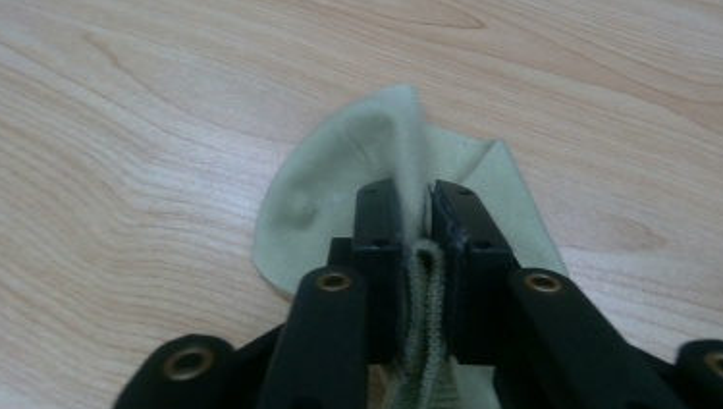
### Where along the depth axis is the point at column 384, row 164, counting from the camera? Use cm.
10.5 centimetres.

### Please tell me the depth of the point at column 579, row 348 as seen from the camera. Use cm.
5.6 centimetres.

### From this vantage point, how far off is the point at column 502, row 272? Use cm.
7.3 centimetres.

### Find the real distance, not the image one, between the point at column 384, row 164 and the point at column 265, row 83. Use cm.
5.6 centimetres.

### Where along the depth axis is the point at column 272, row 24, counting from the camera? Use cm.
14.7 centimetres.

